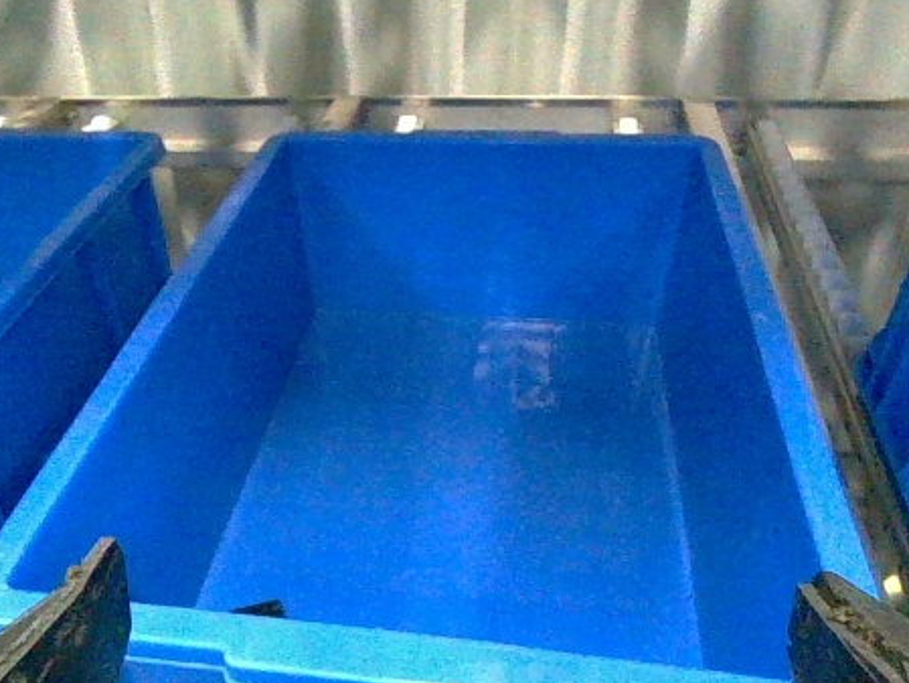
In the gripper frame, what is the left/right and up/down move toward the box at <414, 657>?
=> left 0.0 centimeters and down 15.0 centimeters
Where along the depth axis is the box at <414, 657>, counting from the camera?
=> about 28.8 centimeters
